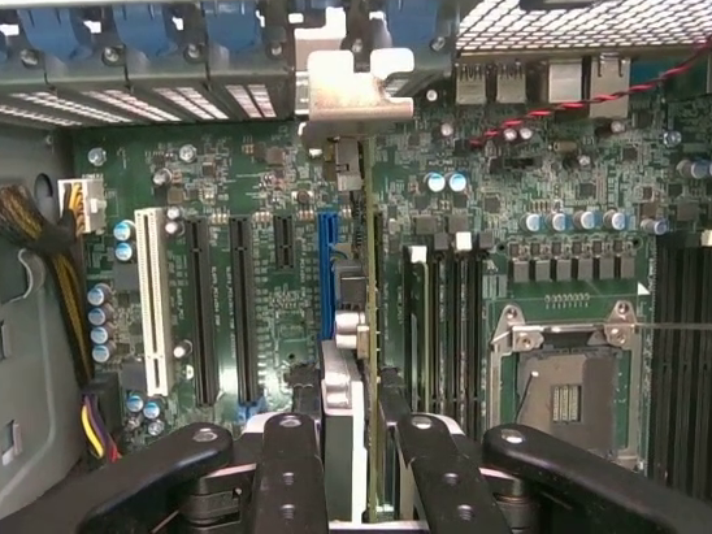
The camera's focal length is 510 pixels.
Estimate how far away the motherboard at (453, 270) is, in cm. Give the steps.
True size: about 27.6 cm
Edges: (85, 272), (657, 269)
Size in pixels = sqrt((657 - 85)^2 + (272 - 269)^2) = 572 px
Distance = focal length * true size / size in pixels = 510 * 27.6 / 572 = 24.6 cm
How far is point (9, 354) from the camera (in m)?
0.187
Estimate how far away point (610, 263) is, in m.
0.240
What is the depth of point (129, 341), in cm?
24.3
